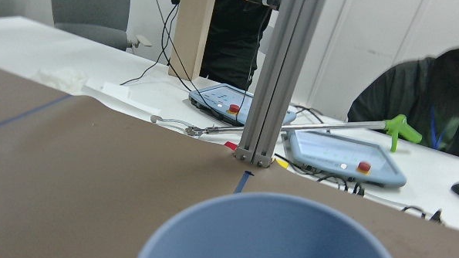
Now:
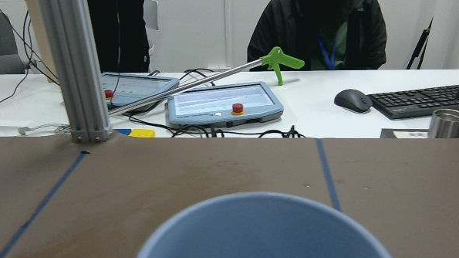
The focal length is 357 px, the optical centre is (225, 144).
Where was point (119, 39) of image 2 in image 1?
[234, 54]
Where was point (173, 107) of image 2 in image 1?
[296, 143]
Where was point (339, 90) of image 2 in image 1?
[455, 179]
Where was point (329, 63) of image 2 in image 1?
[434, 142]
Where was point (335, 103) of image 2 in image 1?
[454, 192]
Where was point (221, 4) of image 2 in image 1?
[323, 46]
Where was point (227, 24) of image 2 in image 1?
[322, 66]
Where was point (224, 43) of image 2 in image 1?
[311, 83]
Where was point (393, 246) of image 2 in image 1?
out of view
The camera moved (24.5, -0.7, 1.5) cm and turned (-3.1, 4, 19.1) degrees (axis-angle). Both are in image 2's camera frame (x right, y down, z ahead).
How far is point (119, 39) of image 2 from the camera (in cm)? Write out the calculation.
Match in image 1: (234, 54)
Lens distortion: small
With the camera's turn undone = (234, 54) rotated by (3.1, -4, -19.1) degrees = (176, 39)
Disparity in x = 176 − 119 = 57 px
Pixels from centre = 176 − 225 = -49 px
Depth = (focal length × move right − pixels from centre × move ahead) ÷ disparity = (357 × 24.5 − (-49) × 1.5) ÷ 57 = (8746.5 − (-73.5)) ÷ 57 = 8820 ÷ 57 = 154.7 cm
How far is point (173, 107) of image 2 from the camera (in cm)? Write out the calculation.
Match in image 1: (296, 143)
Lens distortion: small
With the camera's turn undone = (296, 143) rotated by (3.1, -4, -19.1) degrees = (264, 105)
Disparity in x = 264 − 173 = 91 px
Pixels from centre = 264 − 225 = 39 px
Depth = (focal length × move right − pixels from centre × move ahead) ÷ disparity = (357 × 24.5 − 39 × 1.5) ÷ 91 = (8746.5 − 58.5) ÷ 91 = 8688 ÷ 91 = 95.5 cm
